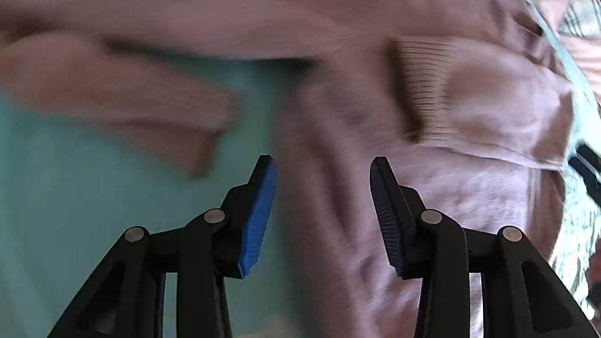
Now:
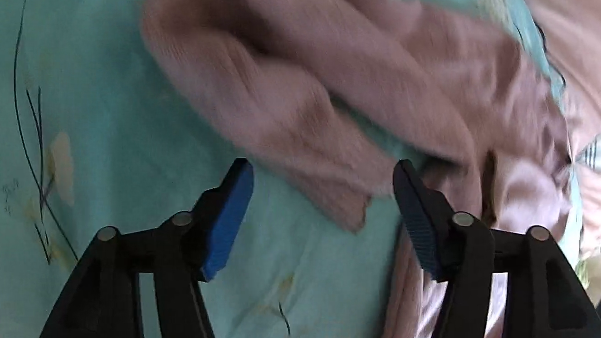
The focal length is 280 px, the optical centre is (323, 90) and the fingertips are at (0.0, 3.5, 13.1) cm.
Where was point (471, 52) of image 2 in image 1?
out of view
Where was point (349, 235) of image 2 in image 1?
[187, 177]
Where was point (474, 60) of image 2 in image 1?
out of view
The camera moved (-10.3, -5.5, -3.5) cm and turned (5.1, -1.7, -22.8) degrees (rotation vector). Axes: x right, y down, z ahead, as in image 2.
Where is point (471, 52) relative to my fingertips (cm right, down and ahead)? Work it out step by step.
In image 1: out of view, so can't triangulate
Estimated depth ≈ 25.7 cm
Right of the camera ≈ 15.3 cm
Down from the camera ≈ -3.9 cm
Offset = (right, down, depth) - fingertips = (15.3, -3.9, 25.7) - (0.0, 3.5, 13.1) = (15.3, -7.4, 12.6) cm
If I closed now, would that point be between the fingertips? no
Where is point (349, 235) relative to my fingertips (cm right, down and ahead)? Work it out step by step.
In image 1: (187, 177)
Lens distortion: too large to triangulate
Estimated depth ≈ 17.4 cm
Right of the camera ≈ 1.7 cm
Down from the camera ≈ 10.0 cm
Offset = (right, down, depth) - fingertips = (1.7, 10.0, 17.4) - (0.0, 3.5, 13.1) = (1.7, 6.5, 4.3) cm
If I closed now, would that point be between the fingertips? no
